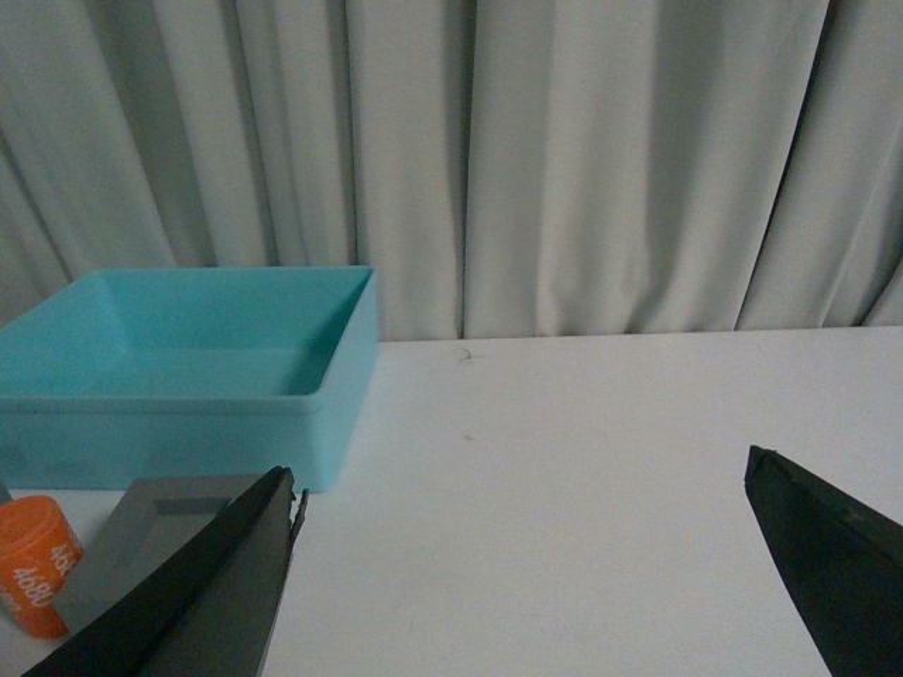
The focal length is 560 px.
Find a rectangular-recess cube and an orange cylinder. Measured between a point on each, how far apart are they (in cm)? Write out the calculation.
Rectangular-recess cube: pixel (157, 529), depth ≈ 34.2 cm
Orange cylinder: pixel (35, 566), depth ≈ 32.5 cm
Offset in the image plane ≈ 6.4 cm
Depth offset = 34.2 - 32.5 = 1.7 cm
Total distance = √(offset in the image plane² + depth offset²) = √(6.4² + 1.7²) = 6.6 cm
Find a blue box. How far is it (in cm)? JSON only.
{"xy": [185, 382], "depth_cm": 59.4}
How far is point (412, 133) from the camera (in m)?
0.528
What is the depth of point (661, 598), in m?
0.369
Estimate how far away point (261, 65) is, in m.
0.489
